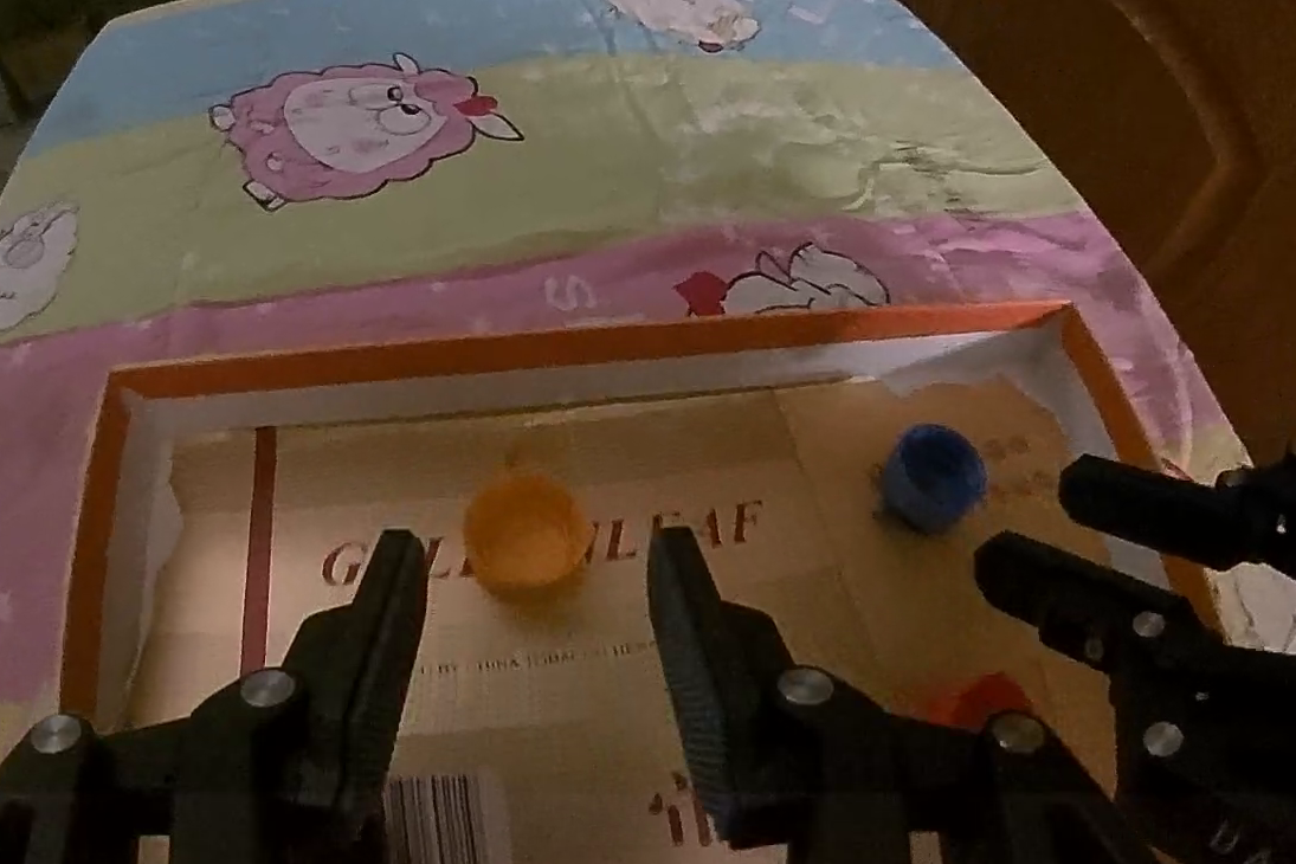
- Is the blue cap at (933, 476)'s center x pixel coordinate less than the orange cap at (524, 529)'s?
- No.
- Dragging the blue cap at (933, 476) to the right in the image: away from the centre or toward the centre?
- Away from the centre.
